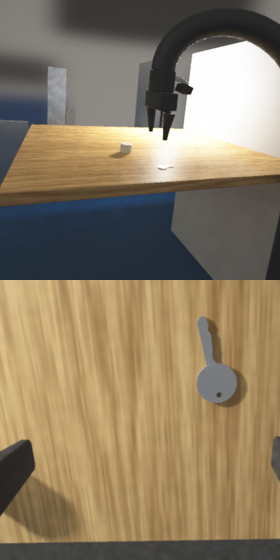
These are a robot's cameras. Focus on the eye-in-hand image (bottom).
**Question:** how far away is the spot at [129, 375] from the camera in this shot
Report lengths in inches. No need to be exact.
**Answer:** 9 in.

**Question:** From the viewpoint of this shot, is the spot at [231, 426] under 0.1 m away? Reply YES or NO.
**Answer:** NO.

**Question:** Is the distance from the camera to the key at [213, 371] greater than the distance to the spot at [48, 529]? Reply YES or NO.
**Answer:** NO.

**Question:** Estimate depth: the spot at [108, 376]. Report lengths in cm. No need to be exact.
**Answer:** 23 cm.

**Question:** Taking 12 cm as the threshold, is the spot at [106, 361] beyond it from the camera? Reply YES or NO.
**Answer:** YES.

